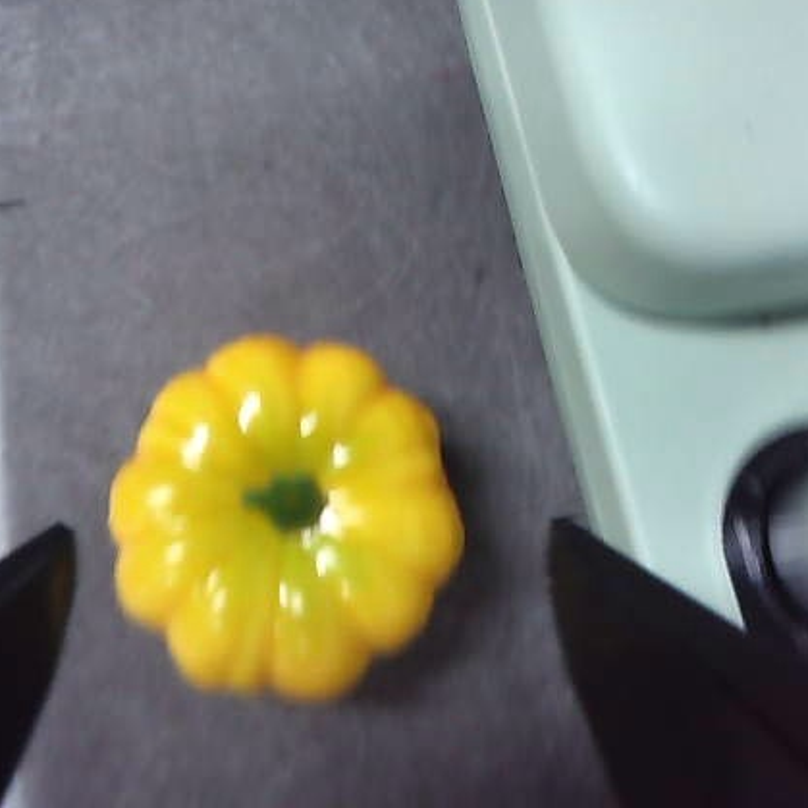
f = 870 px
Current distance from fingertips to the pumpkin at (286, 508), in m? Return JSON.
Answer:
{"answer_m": 0.066}
